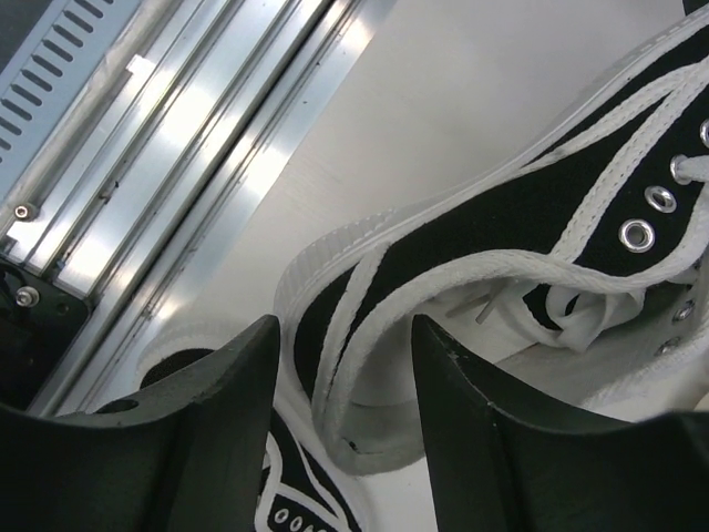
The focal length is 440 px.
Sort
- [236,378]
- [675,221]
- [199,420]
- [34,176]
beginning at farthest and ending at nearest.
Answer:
[34,176] → [675,221] → [236,378] → [199,420]

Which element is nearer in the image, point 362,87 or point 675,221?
point 675,221

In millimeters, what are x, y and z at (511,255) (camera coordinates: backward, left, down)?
(-111, -40, -4)

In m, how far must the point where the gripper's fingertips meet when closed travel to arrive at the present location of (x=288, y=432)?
0.151

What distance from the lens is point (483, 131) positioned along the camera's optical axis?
1.091ft

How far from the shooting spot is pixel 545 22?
335mm

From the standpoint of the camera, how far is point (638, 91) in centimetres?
12.7

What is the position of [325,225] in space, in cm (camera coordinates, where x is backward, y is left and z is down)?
(-31.2, 2.1, -3.2)

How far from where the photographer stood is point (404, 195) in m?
0.324

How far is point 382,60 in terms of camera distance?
1.019 feet

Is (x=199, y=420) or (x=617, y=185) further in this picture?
(x=617, y=185)

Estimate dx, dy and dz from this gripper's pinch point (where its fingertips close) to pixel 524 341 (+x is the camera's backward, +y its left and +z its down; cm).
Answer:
(-1.5, -6.8, 0.7)

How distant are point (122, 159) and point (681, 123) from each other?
29.1 centimetres

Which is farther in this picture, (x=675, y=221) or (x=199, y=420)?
(x=675, y=221)

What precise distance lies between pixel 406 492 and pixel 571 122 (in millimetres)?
311

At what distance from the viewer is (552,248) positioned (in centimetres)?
11.1

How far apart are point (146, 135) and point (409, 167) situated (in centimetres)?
18.1

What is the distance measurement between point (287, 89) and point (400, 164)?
9.6cm

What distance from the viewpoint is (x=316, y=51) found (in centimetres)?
30.1

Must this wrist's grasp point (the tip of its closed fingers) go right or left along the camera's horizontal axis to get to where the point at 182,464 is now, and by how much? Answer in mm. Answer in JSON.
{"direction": "left", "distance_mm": 20}

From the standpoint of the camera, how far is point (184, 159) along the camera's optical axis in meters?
0.288

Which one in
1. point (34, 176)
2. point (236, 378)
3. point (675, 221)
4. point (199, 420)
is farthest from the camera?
point (34, 176)

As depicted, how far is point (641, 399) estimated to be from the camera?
389mm

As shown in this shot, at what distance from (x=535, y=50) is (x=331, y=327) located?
12.59 inches

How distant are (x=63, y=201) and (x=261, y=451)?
0.246 metres

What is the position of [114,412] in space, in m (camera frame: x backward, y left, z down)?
(-0.073, 0.041, 0.024)

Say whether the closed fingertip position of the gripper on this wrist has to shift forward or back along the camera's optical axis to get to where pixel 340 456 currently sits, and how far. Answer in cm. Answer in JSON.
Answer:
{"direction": "back", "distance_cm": 1.9}
